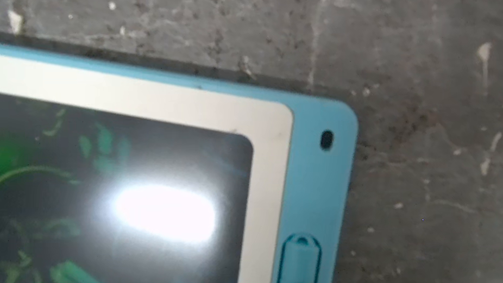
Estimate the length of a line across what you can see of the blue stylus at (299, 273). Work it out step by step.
True size ≈ 1.0 cm
Edge pixels: (279, 270), (318, 276)
Size in pixels = √((318 - 279)² + (276 - 270)²) = 39 px
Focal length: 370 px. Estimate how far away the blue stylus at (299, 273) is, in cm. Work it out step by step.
Distance from the camera = focal length · true size / size in pixels = 370 · 1.0 / 39 = 9.5 cm
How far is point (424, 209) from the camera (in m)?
0.10
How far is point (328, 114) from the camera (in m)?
0.09
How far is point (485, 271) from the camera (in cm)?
9.7
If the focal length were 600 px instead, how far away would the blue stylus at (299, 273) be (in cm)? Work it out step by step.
Distance from the camera = focal length · true size / size in pixels = 600 · 1.0 / 39 = 15.4 cm
